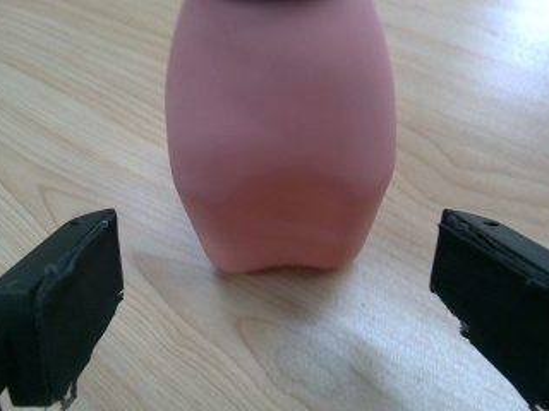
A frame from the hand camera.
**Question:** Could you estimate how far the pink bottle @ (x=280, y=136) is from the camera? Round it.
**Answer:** 9 cm

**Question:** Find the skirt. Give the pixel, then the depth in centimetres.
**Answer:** not in this picture

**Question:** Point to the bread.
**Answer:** not visible

